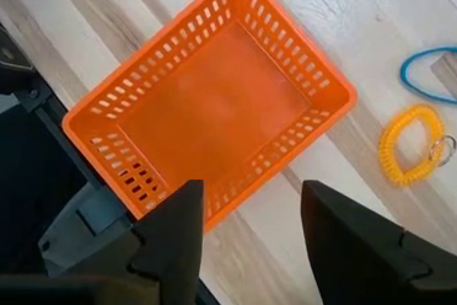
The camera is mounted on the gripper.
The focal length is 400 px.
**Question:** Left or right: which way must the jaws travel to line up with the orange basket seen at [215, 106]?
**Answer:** Left.

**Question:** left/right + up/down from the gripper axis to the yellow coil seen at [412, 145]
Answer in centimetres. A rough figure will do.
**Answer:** Right by 13 cm; down by 6 cm.

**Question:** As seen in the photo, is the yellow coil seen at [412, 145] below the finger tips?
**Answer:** No.

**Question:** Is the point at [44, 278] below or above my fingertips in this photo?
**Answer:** Below.

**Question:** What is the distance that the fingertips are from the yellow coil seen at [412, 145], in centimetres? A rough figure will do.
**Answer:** Roughly 23 cm.

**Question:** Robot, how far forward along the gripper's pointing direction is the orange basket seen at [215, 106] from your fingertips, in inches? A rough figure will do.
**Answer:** Roughly 8 in.

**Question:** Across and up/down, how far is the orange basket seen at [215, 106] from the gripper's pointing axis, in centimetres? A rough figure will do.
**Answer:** Left by 1 cm; down by 4 cm.

